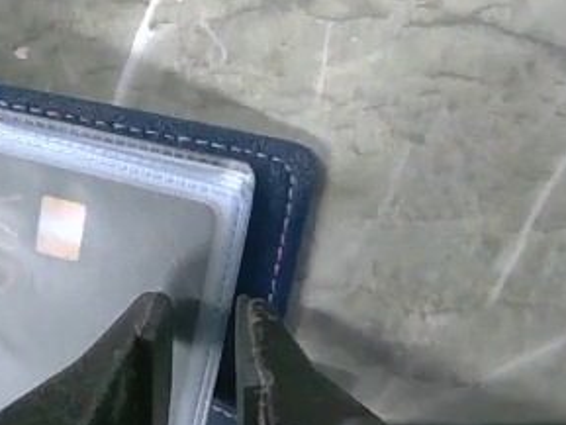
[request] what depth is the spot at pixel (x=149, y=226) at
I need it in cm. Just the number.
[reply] 15.9
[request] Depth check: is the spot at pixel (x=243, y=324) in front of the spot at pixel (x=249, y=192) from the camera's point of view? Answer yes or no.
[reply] yes
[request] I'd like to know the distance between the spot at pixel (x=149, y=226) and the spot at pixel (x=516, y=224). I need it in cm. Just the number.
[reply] 6.6
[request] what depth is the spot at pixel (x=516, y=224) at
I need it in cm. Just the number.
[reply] 13.9
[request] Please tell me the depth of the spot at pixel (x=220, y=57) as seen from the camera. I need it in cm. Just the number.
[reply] 15.1
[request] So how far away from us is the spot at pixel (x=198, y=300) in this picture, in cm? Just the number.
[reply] 16.0
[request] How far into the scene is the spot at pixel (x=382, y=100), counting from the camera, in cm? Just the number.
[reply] 14.2
